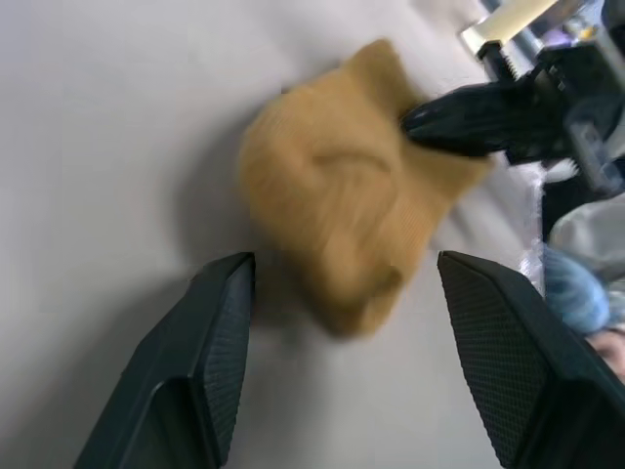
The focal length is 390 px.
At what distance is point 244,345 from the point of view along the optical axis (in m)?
0.090

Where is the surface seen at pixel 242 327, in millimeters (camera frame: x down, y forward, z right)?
(21, 89, -16)

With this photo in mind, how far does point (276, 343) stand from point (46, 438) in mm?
50

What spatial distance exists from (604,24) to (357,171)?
15.5cm

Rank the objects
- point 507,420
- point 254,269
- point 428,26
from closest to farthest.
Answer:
1. point 507,420
2. point 254,269
3. point 428,26

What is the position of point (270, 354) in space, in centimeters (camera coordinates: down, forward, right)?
(2.9, 9.6, -1.0)

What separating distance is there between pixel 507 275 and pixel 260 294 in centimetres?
5.8

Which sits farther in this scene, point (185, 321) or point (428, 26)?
point (428, 26)

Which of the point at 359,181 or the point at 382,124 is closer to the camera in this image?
the point at 359,181

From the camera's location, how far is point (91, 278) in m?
0.080

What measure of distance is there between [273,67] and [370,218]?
8.3 cm

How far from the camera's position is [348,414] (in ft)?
0.340

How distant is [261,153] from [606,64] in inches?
7.24

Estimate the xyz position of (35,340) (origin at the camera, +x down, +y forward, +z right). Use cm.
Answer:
(1.9, 7.1, -5.1)

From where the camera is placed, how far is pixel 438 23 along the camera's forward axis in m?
0.368

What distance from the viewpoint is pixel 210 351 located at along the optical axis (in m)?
0.064

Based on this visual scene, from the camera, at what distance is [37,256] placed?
7.7 centimetres

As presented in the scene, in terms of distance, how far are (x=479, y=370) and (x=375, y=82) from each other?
14.7cm

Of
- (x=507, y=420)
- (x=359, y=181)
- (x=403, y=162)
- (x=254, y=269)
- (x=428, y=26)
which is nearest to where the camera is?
(x=507, y=420)

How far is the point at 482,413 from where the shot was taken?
0.078 m

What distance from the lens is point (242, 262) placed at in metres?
0.093

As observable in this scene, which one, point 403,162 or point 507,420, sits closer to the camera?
point 507,420

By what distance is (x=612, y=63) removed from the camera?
0.591ft
